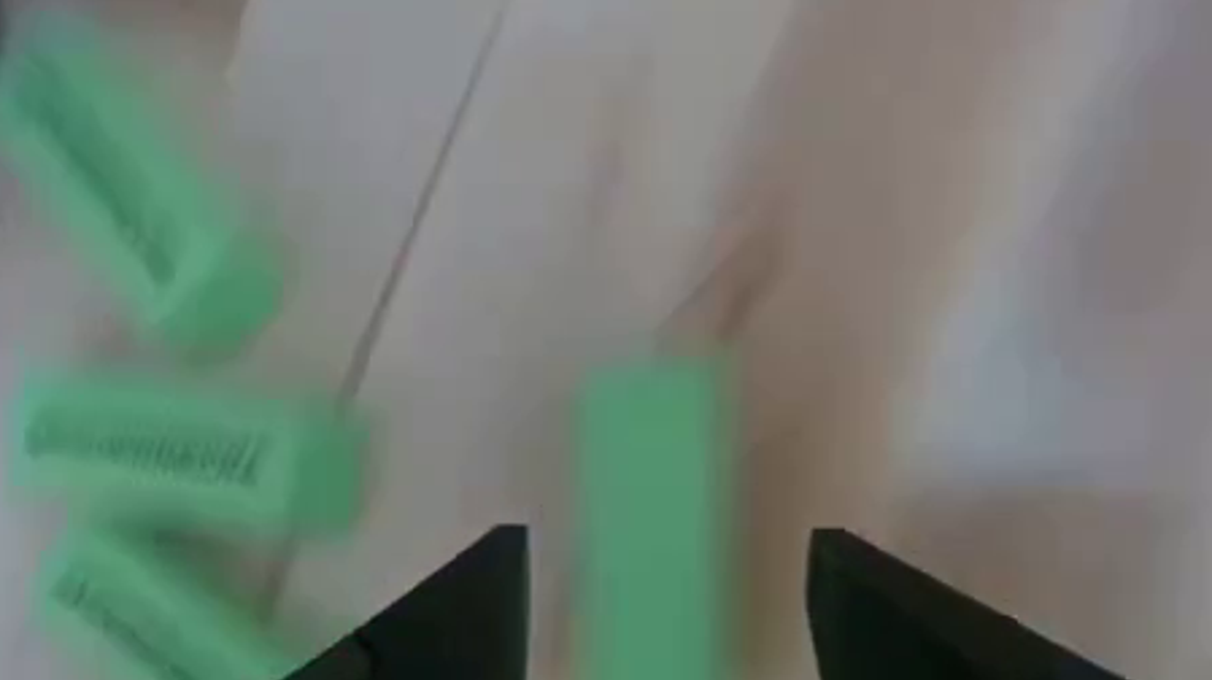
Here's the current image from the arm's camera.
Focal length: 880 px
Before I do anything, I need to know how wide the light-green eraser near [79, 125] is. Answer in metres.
0.026 meters
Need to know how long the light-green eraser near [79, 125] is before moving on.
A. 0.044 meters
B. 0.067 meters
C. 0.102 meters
B
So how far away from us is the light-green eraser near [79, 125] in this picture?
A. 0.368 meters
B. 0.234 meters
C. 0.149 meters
C
